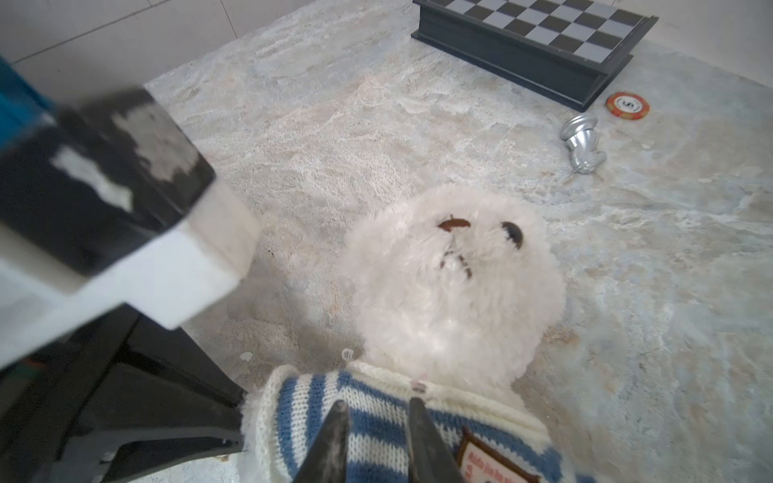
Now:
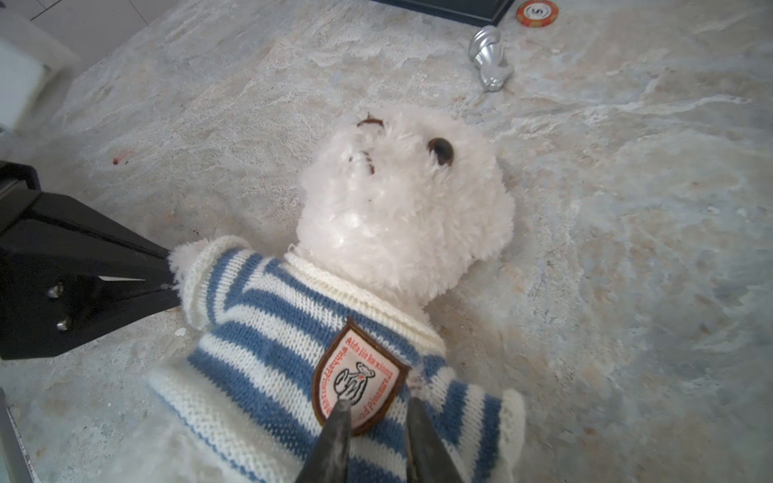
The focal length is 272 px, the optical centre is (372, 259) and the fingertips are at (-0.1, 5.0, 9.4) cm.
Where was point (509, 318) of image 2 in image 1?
[598, 418]
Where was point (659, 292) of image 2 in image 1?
[760, 424]
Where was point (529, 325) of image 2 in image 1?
[620, 430]
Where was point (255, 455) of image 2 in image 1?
out of view
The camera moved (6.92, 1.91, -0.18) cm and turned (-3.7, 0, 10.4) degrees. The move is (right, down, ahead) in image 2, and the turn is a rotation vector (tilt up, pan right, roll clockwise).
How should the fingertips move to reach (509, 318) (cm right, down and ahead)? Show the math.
In image 1: (598, 418)
Lens distortion: small
Corrected for the turn = (598, 418) rotated by (3.7, 0, -10.4) degrees = (614, 354)
Disparity in x = 614 - 509 = 105 px
Pixels from centre = 614 - 372 = 242 px
Depth = (focal length * move right - pixels from centre * move ahead) / disparity = (272 * 6.92 - 242 * (-0.18)) / 105 = (1882.24 - (-43.56)) / 105 = 1925.8 / 105 = 18.3 cm
Right of the camera: about 9.2 cm
Down from the camera: about 3.8 cm
Offset = (right, down, depth) - fingertips = (9.2, 3.8, 18.3) - (-0.1, 5.0, 9.4) = (9.3, -1.2, 8.9) cm
If I closed now, would that point be between the fingertips? no
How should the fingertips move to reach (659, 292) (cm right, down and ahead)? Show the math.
In image 1: (760, 424)
Lens distortion: small
Corrected for the turn = (760, 424) rotated by (3.7, 0, -10.4) degrees = (770, 331)
Disparity in x = 770 - 659 = 111 px
Pixels from centre = 770 - 372 = 398 px
Depth = (focal length * move right - pixels from centre * move ahead) / disparity = (272 * 6.92 - 398 * (-0.18)) / 111 = (1882.24 - (-71.64)) / 111 = 1953.88 / 111 = 17.6 cm
Right of the camera: about 18.6 cm
Down from the camera: about 1.9 cm
Offset = (right, down, depth) - fingertips = (18.6, 1.9, 17.6) - (-0.1, 5.0, 9.4) = (18.7, -3.1, 8.2) cm
If I closed now, would that point be between the fingertips? no
